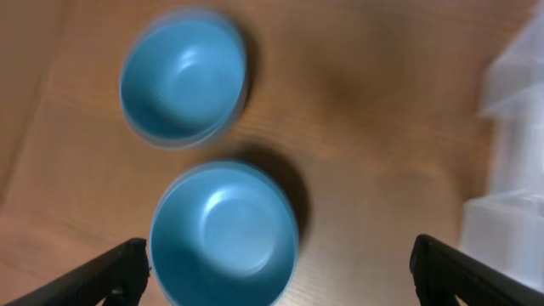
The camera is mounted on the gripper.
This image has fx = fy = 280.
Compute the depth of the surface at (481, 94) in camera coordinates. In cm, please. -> around 32.0 centimetres
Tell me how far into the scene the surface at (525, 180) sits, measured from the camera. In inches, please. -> around 11.7 inches
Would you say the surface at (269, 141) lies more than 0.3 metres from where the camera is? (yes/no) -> yes
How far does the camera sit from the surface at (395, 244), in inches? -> around 12.5 inches
